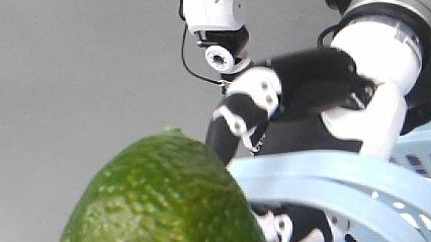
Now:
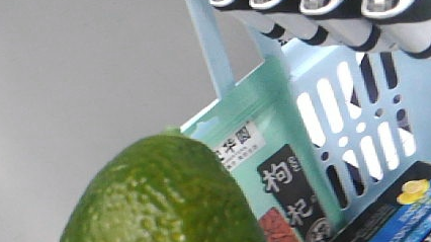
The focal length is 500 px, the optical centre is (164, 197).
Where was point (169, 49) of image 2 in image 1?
hidden
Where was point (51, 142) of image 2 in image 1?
out of view
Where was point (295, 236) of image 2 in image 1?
out of view
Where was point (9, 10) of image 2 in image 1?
[24, 194]
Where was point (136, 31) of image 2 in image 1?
hidden
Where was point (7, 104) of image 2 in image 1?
out of view
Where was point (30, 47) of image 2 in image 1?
[51, 217]
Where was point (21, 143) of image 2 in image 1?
out of view
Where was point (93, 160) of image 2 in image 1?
out of view
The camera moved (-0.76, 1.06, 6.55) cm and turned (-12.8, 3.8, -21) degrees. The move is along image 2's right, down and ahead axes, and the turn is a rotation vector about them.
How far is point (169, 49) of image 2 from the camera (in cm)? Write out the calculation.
Same point in image 1: hidden, so can't triangulate
Depth ≈ 143.9 cm
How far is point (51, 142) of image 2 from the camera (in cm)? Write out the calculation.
Same point in image 1: out of view, so can't triangulate
Depth ≈ 135.7 cm
